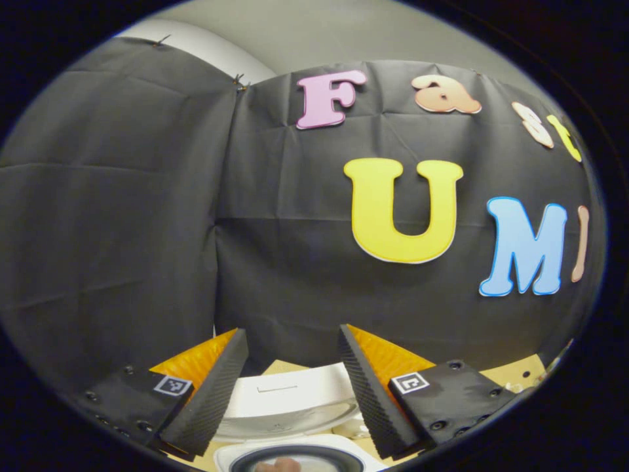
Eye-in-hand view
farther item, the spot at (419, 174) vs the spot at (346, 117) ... The spot at (346, 117).
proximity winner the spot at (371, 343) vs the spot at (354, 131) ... The spot at (371, 343).
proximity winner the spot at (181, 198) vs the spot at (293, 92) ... The spot at (181, 198).
